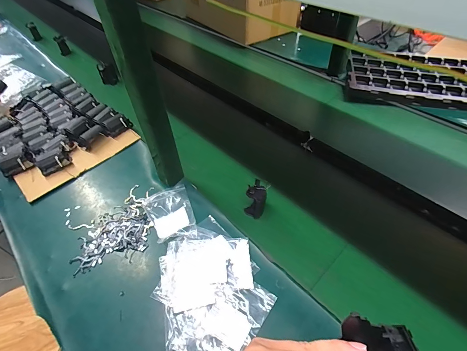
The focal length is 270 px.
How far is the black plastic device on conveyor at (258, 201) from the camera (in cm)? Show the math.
Edges: (259, 179), (251, 216)
Physical size ≈ 7.9 cm
Apparent size = sqrt((259 - 251)^2 + (216 - 179)^2) = 38 px
Depth = focal length * physical size / apparent size = 270 * 7.9 / 38 = 56.1 cm
